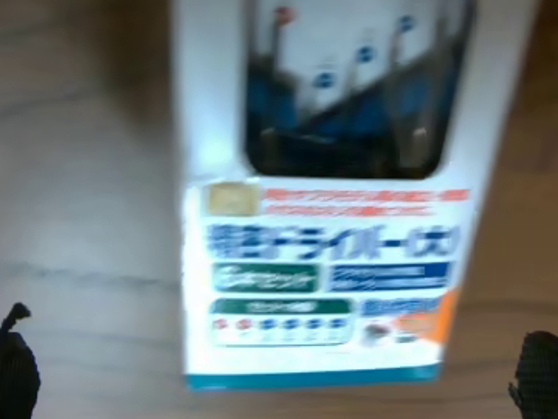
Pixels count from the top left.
Distance and direction, both horizontal and vertical, from the gripper's aim to the box seen at (x=354, y=14)? Answer in a sentence. The offset is 1.9 cm right and 6.0 cm up.
how far forward along the gripper's pointing direction is the box seen at (x=354, y=14) relative to the finger tips
Tell me briefly. 5.3 cm in the pointing direction.
